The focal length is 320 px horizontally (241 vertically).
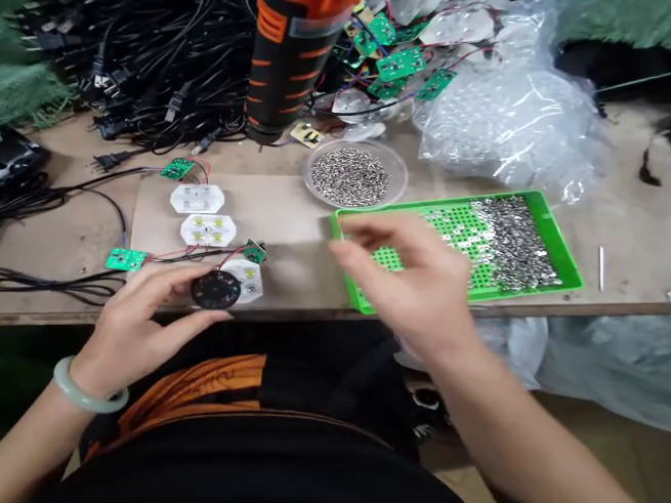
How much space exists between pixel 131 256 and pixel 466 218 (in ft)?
1.312

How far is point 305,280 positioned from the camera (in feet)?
1.257

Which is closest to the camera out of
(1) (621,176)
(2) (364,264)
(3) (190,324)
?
(2) (364,264)

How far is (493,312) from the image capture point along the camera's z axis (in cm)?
43.8

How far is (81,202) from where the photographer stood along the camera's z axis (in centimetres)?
32.4

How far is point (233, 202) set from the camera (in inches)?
14.82

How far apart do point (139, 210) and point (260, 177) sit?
158 mm

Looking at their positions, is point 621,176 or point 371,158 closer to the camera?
point 371,158

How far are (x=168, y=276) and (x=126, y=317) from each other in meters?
0.051

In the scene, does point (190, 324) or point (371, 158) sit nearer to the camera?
point (190, 324)

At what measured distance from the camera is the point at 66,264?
1.042 ft

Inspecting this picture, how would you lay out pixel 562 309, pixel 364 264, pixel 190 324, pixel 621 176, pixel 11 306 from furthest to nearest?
pixel 621 176
pixel 562 309
pixel 11 306
pixel 190 324
pixel 364 264

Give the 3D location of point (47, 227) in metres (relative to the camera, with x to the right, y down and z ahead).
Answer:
(-0.337, -0.033, 0.314)

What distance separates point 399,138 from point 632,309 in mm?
382

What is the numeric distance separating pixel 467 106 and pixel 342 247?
0.267m

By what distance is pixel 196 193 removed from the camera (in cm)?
33.0

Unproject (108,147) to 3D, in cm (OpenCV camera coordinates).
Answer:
(-28.2, -17.2, 33.6)

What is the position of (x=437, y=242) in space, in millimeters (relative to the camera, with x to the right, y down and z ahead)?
(63, -9, 236)

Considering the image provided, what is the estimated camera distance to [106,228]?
13.02 inches

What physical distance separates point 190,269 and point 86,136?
29.2 centimetres

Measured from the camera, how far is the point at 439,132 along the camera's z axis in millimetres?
380

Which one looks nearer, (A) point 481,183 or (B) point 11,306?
(B) point 11,306

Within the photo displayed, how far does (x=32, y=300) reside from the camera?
30.6cm
